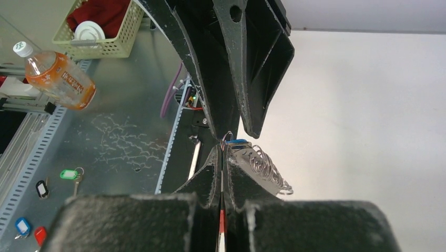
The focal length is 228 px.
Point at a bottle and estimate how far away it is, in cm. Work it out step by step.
Location: (57, 79)
Opposite edges: (40, 91), (66, 55)
Apparent size = sqrt((66 - 40)**2 + (91 - 55)**2) = 44 px
Real size ~ 10.6 cm
Distance = focal length * real size / apparent size = 228 * 10.6 / 44 = 54.9 cm
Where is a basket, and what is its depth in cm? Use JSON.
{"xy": [100, 37], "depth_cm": 68.3}
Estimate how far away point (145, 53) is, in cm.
70.6
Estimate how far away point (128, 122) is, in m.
0.602
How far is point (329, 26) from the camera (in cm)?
71.3
